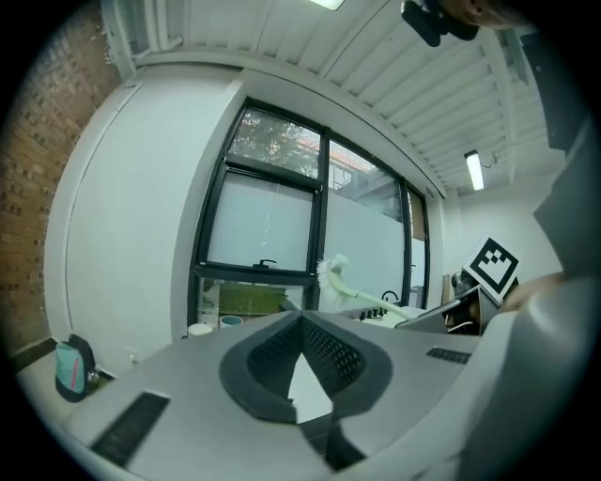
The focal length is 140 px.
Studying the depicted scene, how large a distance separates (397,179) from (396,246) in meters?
2.54

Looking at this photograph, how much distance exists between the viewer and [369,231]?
3270 mm

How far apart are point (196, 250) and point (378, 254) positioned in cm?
376.0

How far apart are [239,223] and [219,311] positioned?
1311mm

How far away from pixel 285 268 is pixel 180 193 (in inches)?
68.32

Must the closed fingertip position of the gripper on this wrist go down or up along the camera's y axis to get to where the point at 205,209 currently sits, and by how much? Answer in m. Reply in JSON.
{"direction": "up", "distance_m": 0.466}

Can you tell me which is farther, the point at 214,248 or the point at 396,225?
the point at 396,225

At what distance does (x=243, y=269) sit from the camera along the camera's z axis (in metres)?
1.86

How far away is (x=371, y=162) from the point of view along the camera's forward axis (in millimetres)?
3739

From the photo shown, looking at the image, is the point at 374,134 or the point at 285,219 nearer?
the point at 285,219

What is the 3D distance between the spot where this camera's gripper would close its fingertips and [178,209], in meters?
1.83

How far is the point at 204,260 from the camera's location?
5.383 feet

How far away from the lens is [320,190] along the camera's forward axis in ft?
8.59

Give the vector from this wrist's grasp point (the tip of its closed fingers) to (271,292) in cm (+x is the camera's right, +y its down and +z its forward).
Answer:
(-50.1, 75.1, 196.9)

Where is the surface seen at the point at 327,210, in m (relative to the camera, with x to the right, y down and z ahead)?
(0.460, -0.585, 2.738)

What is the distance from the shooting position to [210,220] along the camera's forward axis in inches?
67.88

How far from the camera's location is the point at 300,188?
247.6 cm

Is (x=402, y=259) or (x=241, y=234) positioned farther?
(x=402, y=259)

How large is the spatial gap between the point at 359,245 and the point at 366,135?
3114mm

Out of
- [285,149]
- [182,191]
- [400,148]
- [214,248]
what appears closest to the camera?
[182,191]

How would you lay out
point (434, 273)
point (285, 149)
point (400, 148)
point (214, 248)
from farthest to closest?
point (434, 273)
point (400, 148)
point (285, 149)
point (214, 248)

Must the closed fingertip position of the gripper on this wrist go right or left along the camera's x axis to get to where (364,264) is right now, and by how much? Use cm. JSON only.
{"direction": "right", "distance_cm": 138.8}

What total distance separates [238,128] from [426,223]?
7432 millimetres

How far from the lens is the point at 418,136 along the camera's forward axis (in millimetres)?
3146

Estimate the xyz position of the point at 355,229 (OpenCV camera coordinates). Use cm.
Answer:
(114.9, -24.1, 305.2)

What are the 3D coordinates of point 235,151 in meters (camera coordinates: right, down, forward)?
(-1.163, -1.507, 2.035)

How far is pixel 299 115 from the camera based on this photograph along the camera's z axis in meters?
2.77
